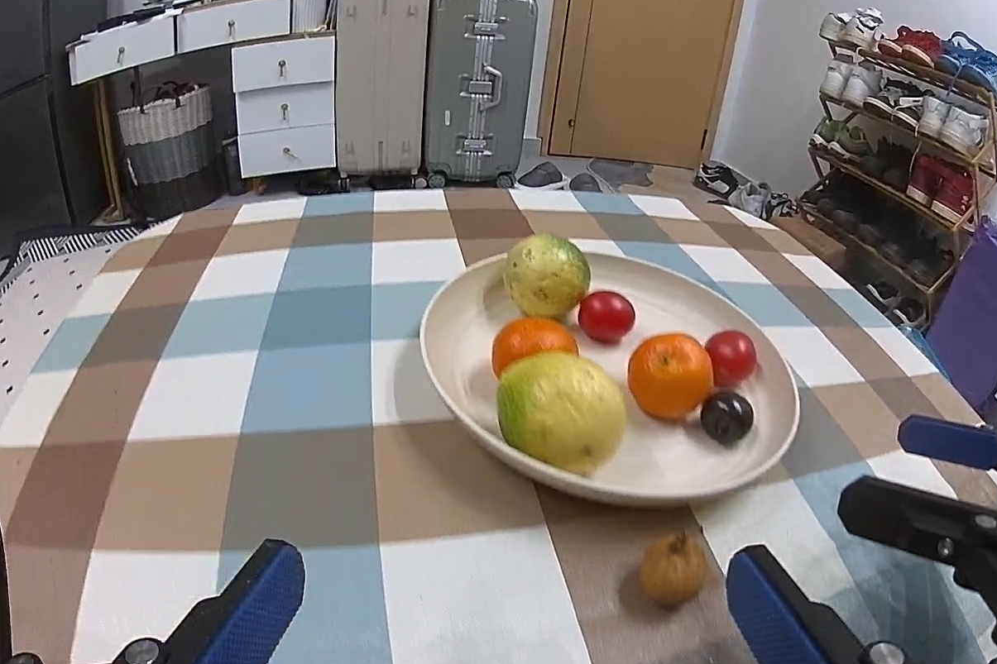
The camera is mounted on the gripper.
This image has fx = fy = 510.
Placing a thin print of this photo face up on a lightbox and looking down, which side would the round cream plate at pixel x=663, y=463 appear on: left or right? right
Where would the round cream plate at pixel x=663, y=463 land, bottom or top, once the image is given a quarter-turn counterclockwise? top
